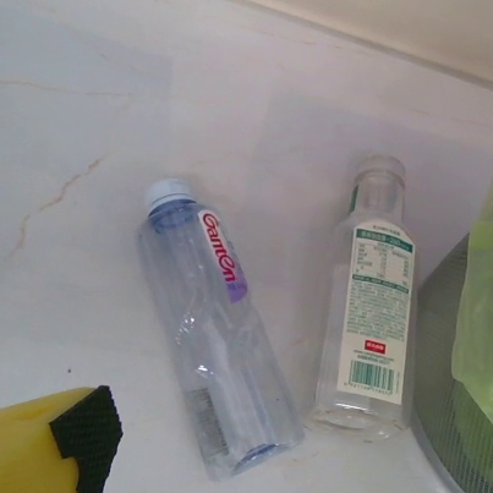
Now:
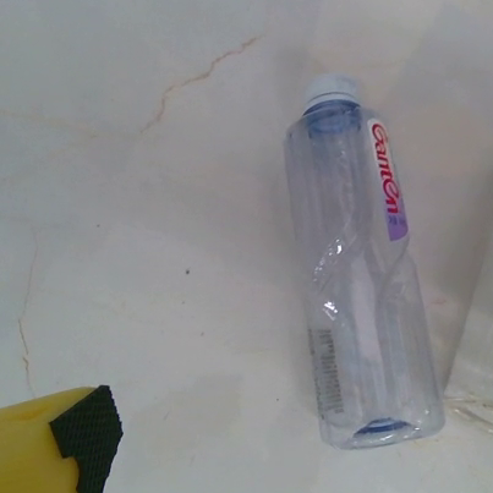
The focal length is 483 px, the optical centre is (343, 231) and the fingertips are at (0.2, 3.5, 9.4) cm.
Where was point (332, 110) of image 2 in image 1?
[168, 210]
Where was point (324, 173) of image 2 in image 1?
[171, 260]
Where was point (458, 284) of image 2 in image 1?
[307, 323]
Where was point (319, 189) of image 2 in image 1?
[169, 274]
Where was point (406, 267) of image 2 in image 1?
[251, 320]
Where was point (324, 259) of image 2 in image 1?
[181, 330]
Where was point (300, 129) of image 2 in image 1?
[147, 229]
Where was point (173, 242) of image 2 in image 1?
[51, 348]
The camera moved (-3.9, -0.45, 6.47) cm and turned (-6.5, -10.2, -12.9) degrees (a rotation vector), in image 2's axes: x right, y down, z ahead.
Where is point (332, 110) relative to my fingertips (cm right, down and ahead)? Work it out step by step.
Same point in image 1: (168, 210)
Lens distortion: small
With the camera's turn undone = (168, 210) rotated by (6.5, 10.2, 12.9) degrees = (273, 129)
Parallax in x = 273 − 332 = -59 px
Pixels from centre = 273 − 343 = -70 px
Depth = (focal length × move right − pixels from centre × move ahead) ÷ parallax = (483 × (-3.9) − (-70) × 6.47) ÷ (-59) = (-1883.7 − (-452.9)) ÷ (-59) = -1430.8 ÷ (-59) = 24.3 cm
Right of the camera = (x − centre x) × depth ÷ focal length = (332 − 343) × 24.3 ÷ 483 = -0.6 cm
Down from the camera = (y − centre y) × depth ÷ focal length = (110 − 231) × 24.3 ÷ 483 = -6.1 cm
Offset = (right, down, depth) − fingertips = (-0.6, -6.1, 24.3) − (0.2, 3.5, 9.4) = (-0.8, -9.6, 14.9) cm
Would closing now pinch that exact spot? no
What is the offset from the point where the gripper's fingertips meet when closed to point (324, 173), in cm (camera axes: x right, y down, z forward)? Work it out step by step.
Same point in image 1: (171, 260)
Lens distortion: small
With the camera's turn undone = (171, 260) rotated by (6.5, 10.2, 12.9) degrees = (266, 177)
Parallax in x = 266 − 324 = -58 px
Pixels from centre = 266 − 343 = -77 px
Depth = (focal length × move right − pixels from centre × move ahead) ÷ parallax = (483 × (-3.9) − (-77) × 6.47) ÷ (-58) = (-1883.7 − (-498.19)) ÷ (-58) = -1385.51 ÷ (-58) = 23.9 cm
Right of the camera = (x − centre x) × depth ÷ focal length = (324 − 343) × 23.9 ÷ 483 = -0.9 cm
Down from the camera = (y − centre y) × depth ÷ focal length = (173 − 231) × 23.9 ÷ 483 = -2.9 cm
Offset = (right, down, depth) − fingertips = (-0.9, -2.9, 23.9) − (0.2, 3.5, 9.4) = (-1.1, -6.4, 14.5) cm
Would closing now pinch that exact spot? no
